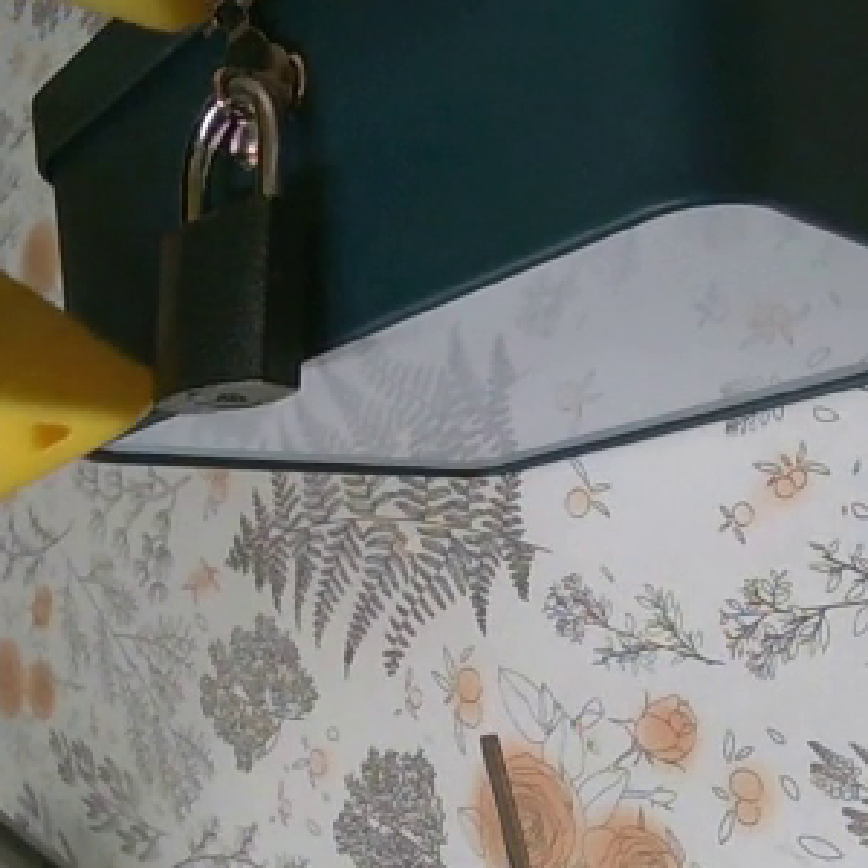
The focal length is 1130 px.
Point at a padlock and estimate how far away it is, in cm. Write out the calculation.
Location: (235, 267)
Endpoints: (229, 405), (243, 73)
Size in pixels = √((243 - 229)² + (405 - 73)²) = 332 px
Real size ≈ 5.2 cm
Distance from the camera = focal length × real size / size in pixels = 1130 × 5.2 / 332 = 17.7 cm
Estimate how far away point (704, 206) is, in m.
0.13
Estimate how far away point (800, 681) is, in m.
0.26
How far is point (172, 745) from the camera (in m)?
0.45
